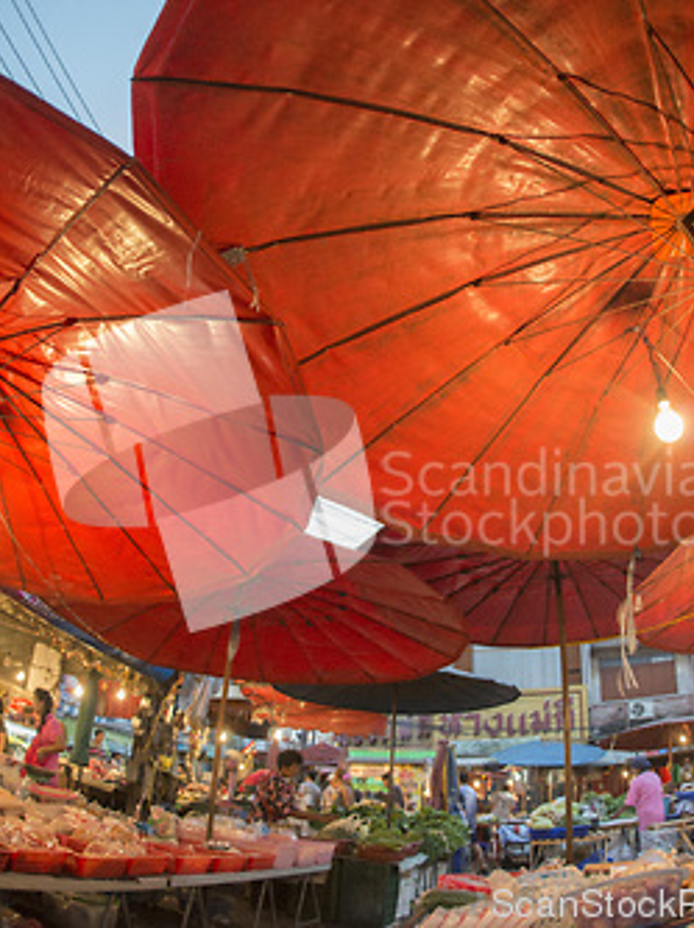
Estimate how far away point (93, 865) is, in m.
3.682
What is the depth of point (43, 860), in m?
3.402
